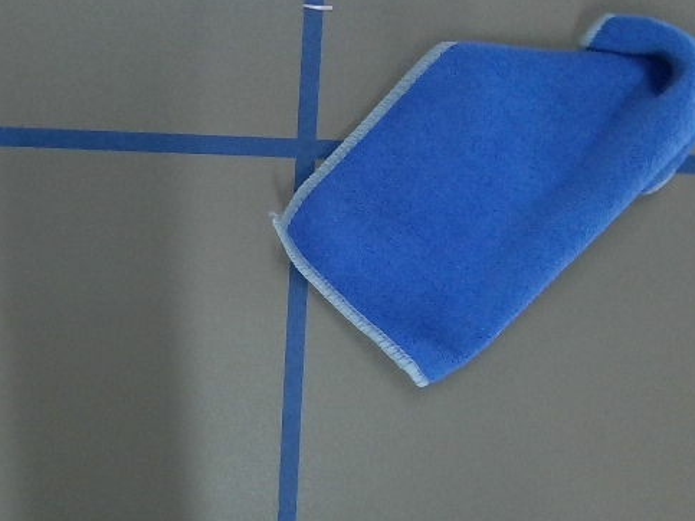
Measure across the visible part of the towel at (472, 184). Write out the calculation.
True span ~ 20.2 cm
Edge pixels: (337, 308), (653, 20)
Span in the image = sqrt((653 - 337)**2 + (308 - 20)**2) = 428 px
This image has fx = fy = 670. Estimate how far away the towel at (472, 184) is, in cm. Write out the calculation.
Distance from the camera = focal length * true span / span in the image = 670 * 20.2 / 428 = 31.6 cm
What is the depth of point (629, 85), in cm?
32.4
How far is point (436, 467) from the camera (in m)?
0.358
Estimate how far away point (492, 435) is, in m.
0.356
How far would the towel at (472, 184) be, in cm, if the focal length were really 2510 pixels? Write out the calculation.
Distance from the camera = focal length * true span / span in the image = 2510 * 20.2 / 428 = 118.5 cm
